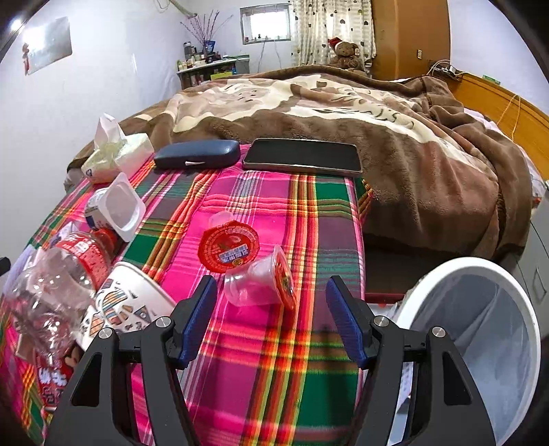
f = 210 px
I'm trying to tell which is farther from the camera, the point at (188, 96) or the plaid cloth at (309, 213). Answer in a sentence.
Comparing the point at (188, 96) with the plaid cloth at (309, 213), the object at greater depth is the point at (188, 96).
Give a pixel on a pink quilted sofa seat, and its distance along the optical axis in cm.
No pink quilted sofa seat in view, so I can't say.
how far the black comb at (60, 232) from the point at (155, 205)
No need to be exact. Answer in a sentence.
I'd need a view that shows the black comb, and this one doesn't.
